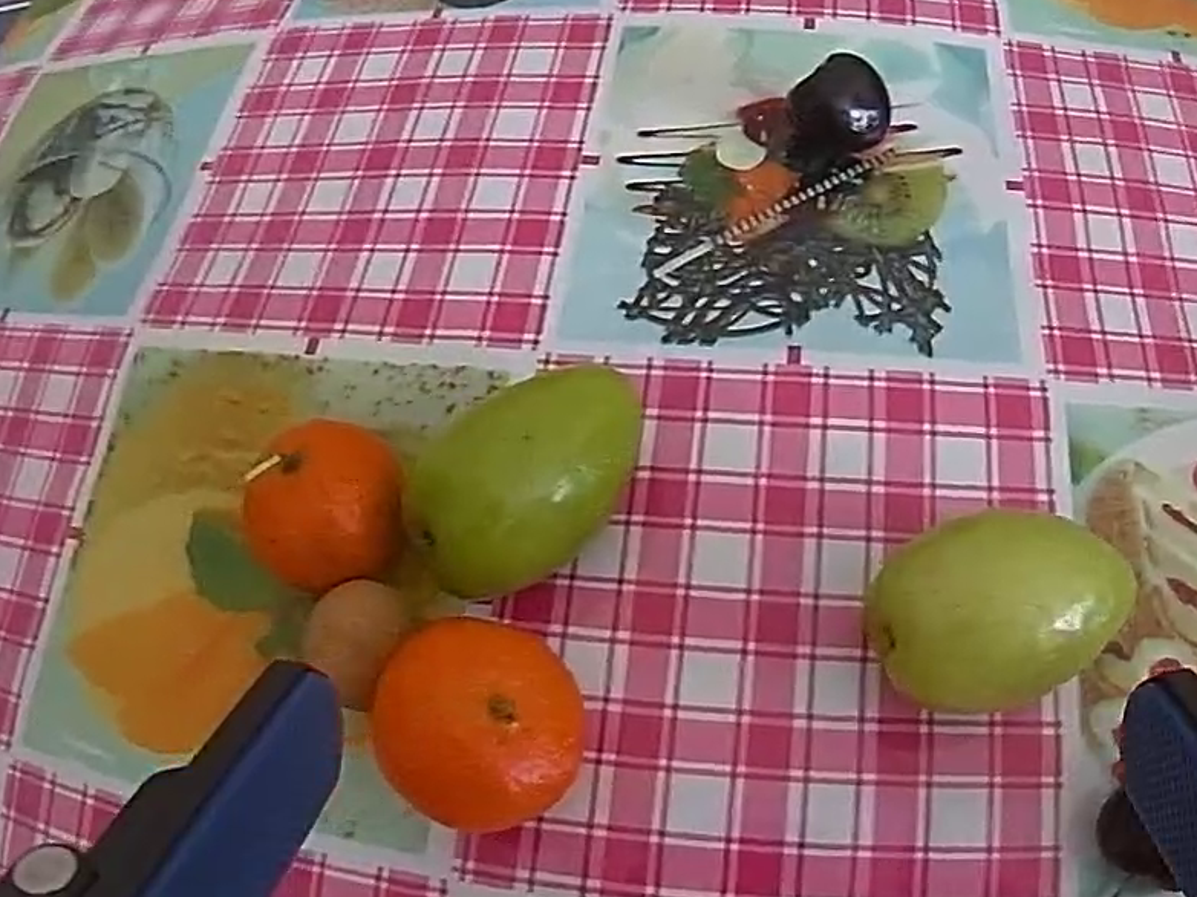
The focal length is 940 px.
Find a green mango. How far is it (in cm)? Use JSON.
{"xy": [516, 487], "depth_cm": 17.8}
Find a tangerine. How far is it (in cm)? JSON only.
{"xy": [473, 729], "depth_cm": 15.2}
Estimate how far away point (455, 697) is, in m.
0.15
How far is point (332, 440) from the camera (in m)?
0.19
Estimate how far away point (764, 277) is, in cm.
23.9
